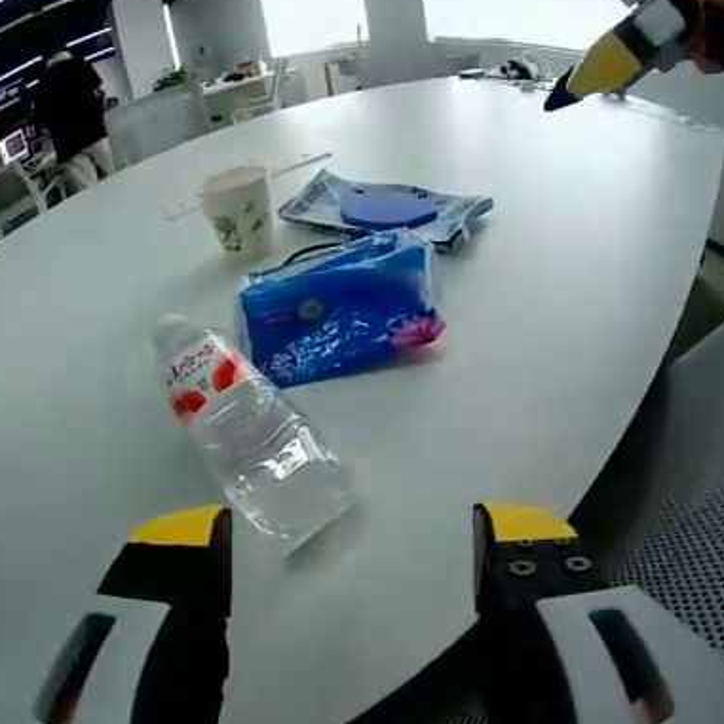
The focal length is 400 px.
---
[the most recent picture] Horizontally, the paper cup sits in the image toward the left.
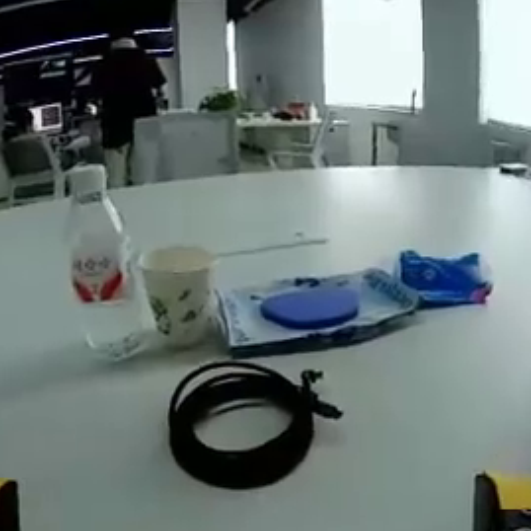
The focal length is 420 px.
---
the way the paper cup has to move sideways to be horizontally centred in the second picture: right.
